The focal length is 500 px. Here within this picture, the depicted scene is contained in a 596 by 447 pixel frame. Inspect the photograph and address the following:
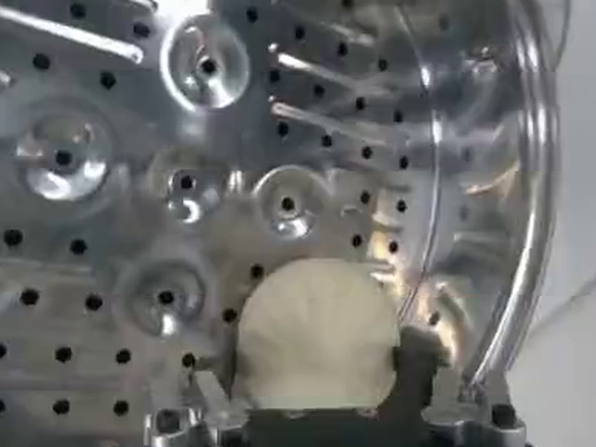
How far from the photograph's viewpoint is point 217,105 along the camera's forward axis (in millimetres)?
227

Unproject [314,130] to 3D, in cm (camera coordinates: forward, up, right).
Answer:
(25.0, 4.6, 0.8)

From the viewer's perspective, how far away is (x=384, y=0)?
25.8 cm

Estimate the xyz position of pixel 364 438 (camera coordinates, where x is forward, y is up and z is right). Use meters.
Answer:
(0.120, -0.052, 0.016)

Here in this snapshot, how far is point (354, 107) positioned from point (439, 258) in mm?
92

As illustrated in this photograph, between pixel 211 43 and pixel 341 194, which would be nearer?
pixel 211 43

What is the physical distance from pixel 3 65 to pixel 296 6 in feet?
0.422

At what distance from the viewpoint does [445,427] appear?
12.7 cm

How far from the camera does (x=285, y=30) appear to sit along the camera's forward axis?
239mm

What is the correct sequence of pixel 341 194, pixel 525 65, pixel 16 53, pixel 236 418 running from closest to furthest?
pixel 236 418, pixel 16 53, pixel 525 65, pixel 341 194

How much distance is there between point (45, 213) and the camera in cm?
20.0

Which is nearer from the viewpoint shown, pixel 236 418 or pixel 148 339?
pixel 236 418

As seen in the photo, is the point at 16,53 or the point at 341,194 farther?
the point at 341,194

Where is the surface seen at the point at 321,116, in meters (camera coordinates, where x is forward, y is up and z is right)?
(0.251, 0.053, 0.011)

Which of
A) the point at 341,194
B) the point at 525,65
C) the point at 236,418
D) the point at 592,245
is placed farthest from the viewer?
the point at 592,245

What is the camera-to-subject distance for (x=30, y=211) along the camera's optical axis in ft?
0.649

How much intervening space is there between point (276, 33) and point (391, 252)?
12.7cm

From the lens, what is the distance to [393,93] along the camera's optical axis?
0.268 meters

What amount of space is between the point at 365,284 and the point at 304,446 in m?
0.110

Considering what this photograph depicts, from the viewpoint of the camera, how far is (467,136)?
25.8 centimetres

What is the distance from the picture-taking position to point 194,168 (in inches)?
8.85

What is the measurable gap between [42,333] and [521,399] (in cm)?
43.7

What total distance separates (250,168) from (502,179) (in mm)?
119
